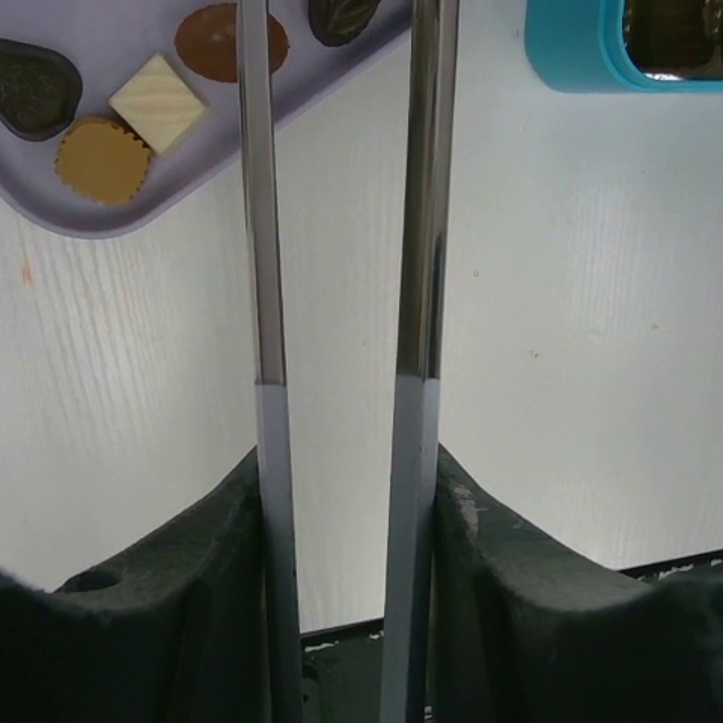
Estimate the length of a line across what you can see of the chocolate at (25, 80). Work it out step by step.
True size ~ 2.8 cm
Edges: (13, 132), (34, 45)
Apparent size = sqrt((34 - 13)**2 + (132 - 45)**2) = 89 px
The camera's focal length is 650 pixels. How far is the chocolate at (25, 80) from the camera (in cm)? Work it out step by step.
Distance = focal length * true size / apparent size = 650 * 2.8 / 89 = 20.4 cm
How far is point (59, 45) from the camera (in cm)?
21.7
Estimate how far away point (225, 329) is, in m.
0.271
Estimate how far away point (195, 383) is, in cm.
27.6
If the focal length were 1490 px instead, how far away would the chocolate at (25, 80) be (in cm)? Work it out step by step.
Distance = focal length * true size / apparent size = 1490 * 2.8 / 89 = 46.9 cm
